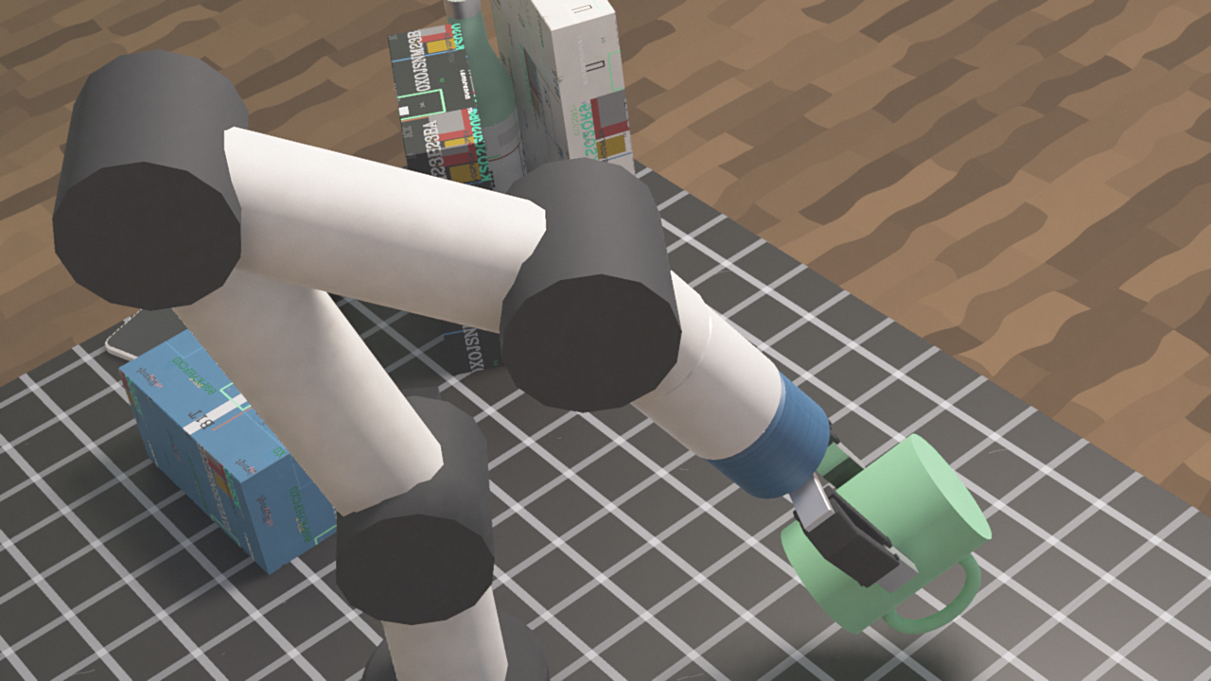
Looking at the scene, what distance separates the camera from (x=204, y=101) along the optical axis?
1107 millimetres

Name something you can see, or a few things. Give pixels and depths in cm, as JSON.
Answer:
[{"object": "box", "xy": [224, 453], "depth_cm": 149.8}]

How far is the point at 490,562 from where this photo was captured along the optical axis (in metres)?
1.258

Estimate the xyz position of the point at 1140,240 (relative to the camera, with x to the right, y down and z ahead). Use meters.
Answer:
(0.774, -0.144, 2.976)

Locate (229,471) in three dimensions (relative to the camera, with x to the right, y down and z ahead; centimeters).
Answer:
(-27.1, 9.4, 148.3)

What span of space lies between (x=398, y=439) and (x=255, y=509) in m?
0.306

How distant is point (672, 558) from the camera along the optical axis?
1.506 metres

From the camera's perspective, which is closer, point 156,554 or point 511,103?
point 156,554

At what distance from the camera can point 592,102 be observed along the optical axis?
1.605 m

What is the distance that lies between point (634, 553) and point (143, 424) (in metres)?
0.405

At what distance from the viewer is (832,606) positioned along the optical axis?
1.326 metres

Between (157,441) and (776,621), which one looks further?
(157,441)

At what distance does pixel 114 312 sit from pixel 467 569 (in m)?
1.971

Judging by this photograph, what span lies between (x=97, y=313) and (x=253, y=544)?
5.490 feet

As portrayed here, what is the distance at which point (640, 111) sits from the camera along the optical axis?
3361 mm

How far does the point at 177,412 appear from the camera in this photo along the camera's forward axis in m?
1.538

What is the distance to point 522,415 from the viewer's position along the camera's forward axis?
1.640 m

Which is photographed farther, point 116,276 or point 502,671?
point 502,671
